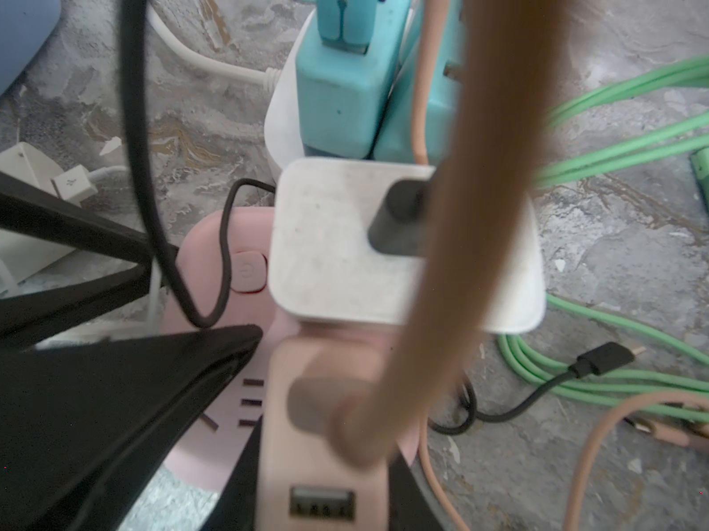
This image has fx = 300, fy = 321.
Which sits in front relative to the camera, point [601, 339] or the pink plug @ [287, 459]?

The pink plug @ [287, 459].

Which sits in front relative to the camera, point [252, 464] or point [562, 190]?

Point [252, 464].

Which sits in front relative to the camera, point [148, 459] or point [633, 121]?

Point [148, 459].

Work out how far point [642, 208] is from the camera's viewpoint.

18.0 cm.

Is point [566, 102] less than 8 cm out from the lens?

No.

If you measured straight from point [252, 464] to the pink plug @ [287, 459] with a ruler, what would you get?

1.9 cm.

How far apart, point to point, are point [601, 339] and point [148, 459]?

19.2 cm.

